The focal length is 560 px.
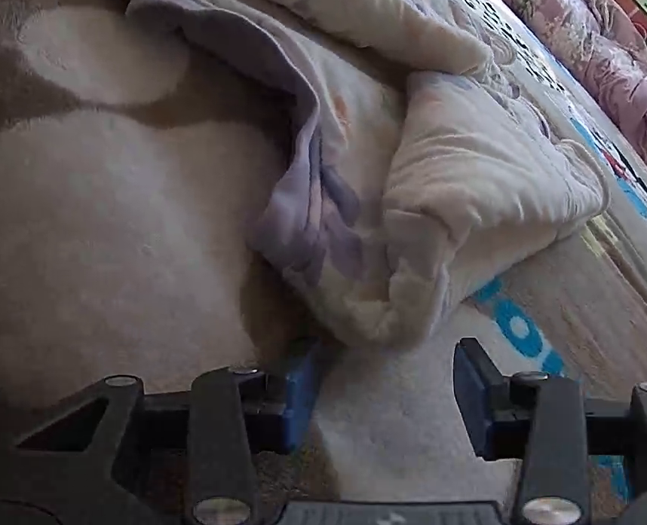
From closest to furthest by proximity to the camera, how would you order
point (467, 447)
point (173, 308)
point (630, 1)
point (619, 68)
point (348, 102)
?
point (173, 308)
point (467, 447)
point (348, 102)
point (619, 68)
point (630, 1)

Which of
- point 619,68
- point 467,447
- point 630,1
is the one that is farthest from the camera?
point 630,1

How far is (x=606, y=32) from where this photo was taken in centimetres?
145.7

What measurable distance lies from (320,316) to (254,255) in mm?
27

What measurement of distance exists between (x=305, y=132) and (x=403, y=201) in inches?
1.66

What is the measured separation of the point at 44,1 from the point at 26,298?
0.384 ft

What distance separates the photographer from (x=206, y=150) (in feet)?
0.59

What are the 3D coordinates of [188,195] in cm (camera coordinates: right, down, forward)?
(-4.0, -1.9, 16.3)

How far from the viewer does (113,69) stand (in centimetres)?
17.2

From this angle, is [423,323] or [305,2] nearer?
[423,323]

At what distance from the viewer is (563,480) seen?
61 mm

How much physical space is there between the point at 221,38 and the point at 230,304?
4.15 inches

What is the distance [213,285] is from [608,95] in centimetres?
148.4

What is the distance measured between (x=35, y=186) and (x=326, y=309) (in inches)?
3.44

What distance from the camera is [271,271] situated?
0.17 meters

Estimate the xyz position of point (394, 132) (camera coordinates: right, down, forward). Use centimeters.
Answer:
(2.9, -5.4, 22.7)

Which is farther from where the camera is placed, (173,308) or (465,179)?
(465,179)

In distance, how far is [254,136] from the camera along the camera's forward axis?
19.9 cm

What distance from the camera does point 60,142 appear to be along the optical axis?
14.4 centimetres

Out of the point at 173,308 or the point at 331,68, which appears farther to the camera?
the point at 331,68

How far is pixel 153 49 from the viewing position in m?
0.19

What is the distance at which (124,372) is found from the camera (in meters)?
0.12

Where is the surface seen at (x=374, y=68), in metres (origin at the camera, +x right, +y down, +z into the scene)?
(0.023, -0.091, 0.250)
